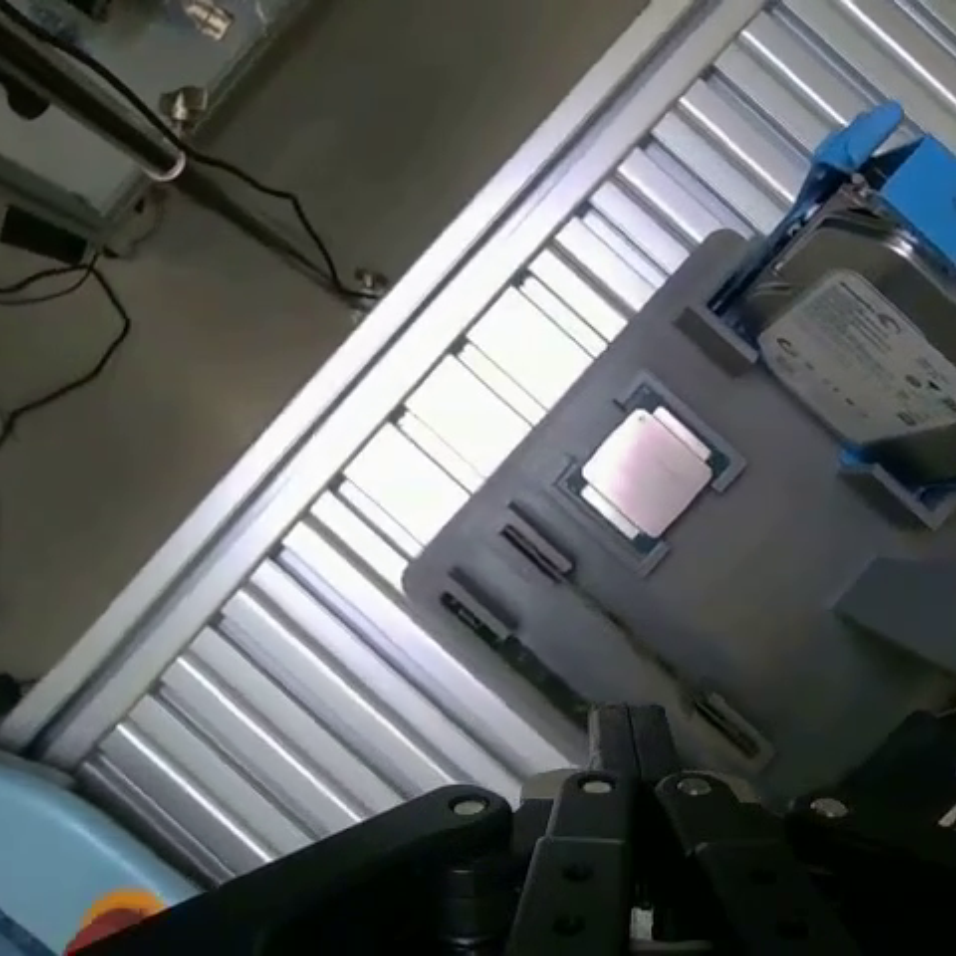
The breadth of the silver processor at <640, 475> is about 51 mm.
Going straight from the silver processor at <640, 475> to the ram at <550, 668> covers 91 mm.
